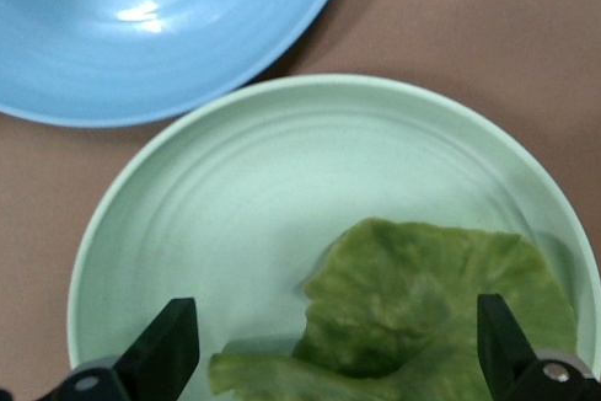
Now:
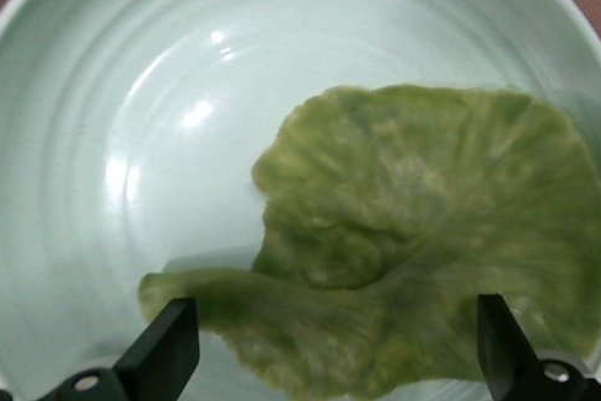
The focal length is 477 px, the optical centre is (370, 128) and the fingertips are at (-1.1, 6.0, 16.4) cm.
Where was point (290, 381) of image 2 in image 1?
out of view
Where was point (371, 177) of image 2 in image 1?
[393, 289]
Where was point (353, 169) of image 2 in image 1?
[379, 283]
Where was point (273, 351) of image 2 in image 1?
out of view
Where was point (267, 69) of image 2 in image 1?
[315, 199]
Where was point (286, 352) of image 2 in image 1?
out of view
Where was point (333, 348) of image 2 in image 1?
out of view
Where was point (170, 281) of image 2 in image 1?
[232, 361]
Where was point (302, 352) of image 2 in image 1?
out of view
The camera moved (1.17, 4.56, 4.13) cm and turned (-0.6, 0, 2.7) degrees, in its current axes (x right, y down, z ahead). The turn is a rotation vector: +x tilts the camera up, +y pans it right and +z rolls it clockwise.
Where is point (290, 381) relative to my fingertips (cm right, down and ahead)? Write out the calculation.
In image 1: out of view, so can't triangulate
Depth by eye ≈ 14.6 cm
Right of the camera = (x − centre x) × depth ÷ focal length = (290 − 370) × 14.6 ÷ 477 = -2.4 cm
Down from the camera = (y − centre y) × depth ÷ focal length = (381 − 128) × 14.6 ÷ 477 = 7.7 cm
Offset = (right, down, depth) − fingertips = (-2.4, 7.7, 14.6) − (-1.1, 6.0, 16.4) = (-1.3, 1.7, -1.8) cm
Between the fingers? maybe
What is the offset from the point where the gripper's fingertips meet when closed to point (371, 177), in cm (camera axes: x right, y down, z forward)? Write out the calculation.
In image 1: (393, 289)
Lens distortion: small
Corrected for the turn = (393, 289) rotated by (0.6, 0, -2.7) degrees = (400, 282)
Disparity in y = 282 − 177 = 105 px
Pixels from centre = 282 − 128 = 154 px
Depth = (focal length × move down − pixels from centre × move ahead) ÷ disparity = (477 × 4.56 − 154 × 4.13) ÷ 105 = (2175.12 − 636.02) ÷ 105 = 1539.1 ÷ 105 = 14.7 cm
Right of the camera = (x − centre x) × depth ÷ focal length = (371 − 370) × 14.7 ÷ 477 = 0.0 cm
Down from the camera = (y − centre y) × depth ÷ focal length = (177 − 128) × 14.7 ÷ 477 = 1.5 cm
Offset = (right, down, depth) − fingertips = (0.0, 1.5, 14.7) − (-1.1, 6.0, 16.4) = (1.1, -4.5, -1.7) cm
Between the fingers? no
